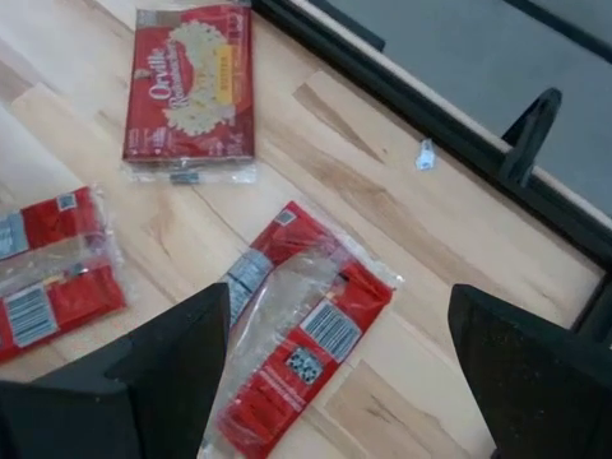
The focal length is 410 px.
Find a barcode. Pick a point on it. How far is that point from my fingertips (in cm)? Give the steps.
Where the fingertips would meet: pixel (342, 304), depth ≈ 10.9 cm
Barcode: pixel (328, 325), depth ≈ 29.1 cm
Ahead = object depth - fingertip depth = 29.1 - 10.9 = 18.2 cm
Right of the fingertips ≈ 0.8 cm
Down from the fingertips ≈ 4.6 cm
Total distance = √(ahead² + right² + down²) = √(18.2² + 0.8² + 4.6²) = 18.8 cm
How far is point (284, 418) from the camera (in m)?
0.274
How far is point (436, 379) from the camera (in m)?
0.295
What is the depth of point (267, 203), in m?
0.335
